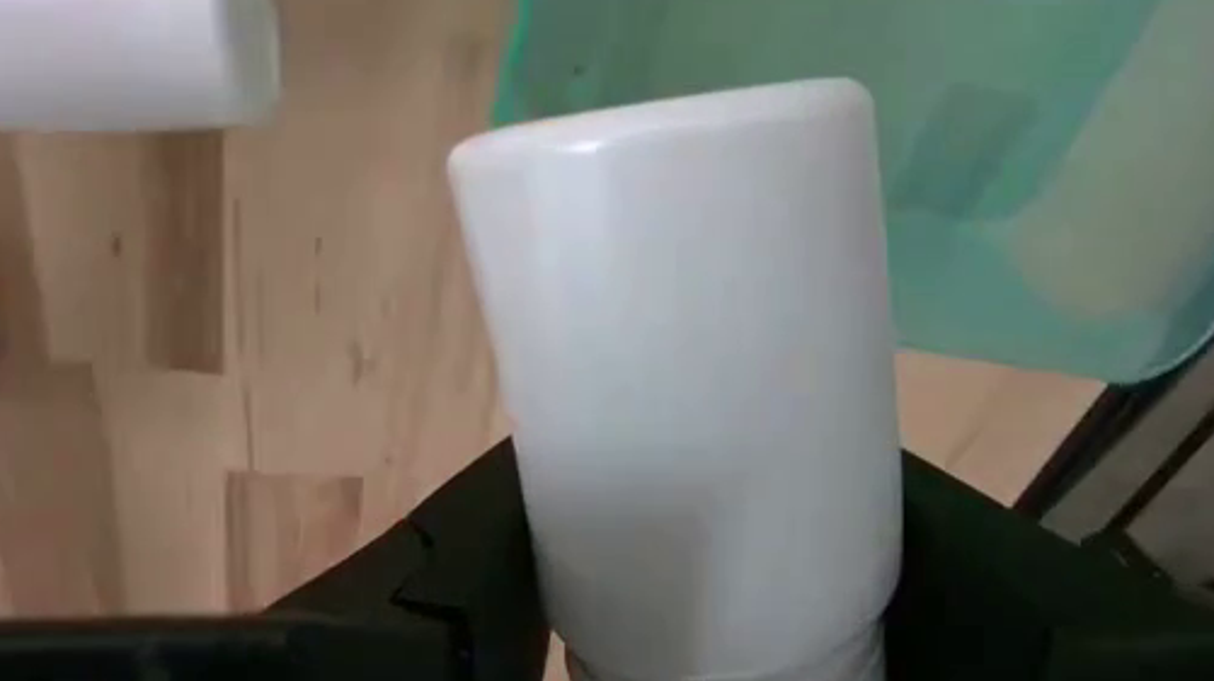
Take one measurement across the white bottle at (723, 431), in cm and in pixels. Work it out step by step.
True size ≈ 3.8 cm
Edges: (519, 452), (895, 415)
Apparent size = √((895 - 519)² + (452 - 415)²) = 378 px
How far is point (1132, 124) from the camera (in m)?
0.24
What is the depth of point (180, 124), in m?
0.16
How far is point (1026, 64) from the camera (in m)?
0.22
